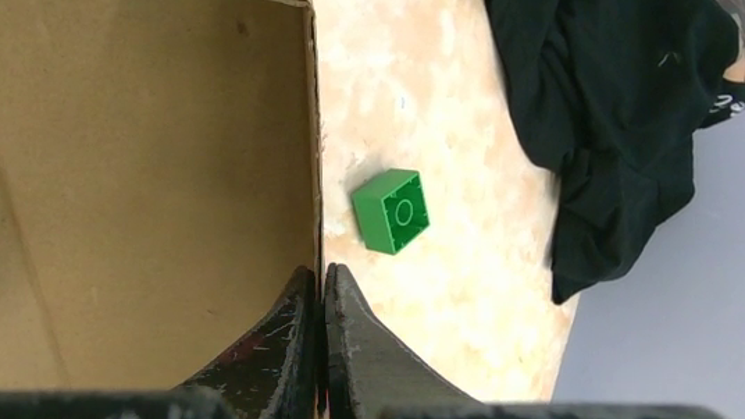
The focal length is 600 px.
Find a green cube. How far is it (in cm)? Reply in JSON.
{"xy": [385, 199], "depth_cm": 29.8}
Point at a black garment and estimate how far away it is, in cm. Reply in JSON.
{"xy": [615, 35], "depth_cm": 42.9}
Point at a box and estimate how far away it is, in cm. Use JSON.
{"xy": [34, 185], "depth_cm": 17.2}
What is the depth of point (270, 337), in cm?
9.6
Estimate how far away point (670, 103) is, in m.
0.439
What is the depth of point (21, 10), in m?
0.152
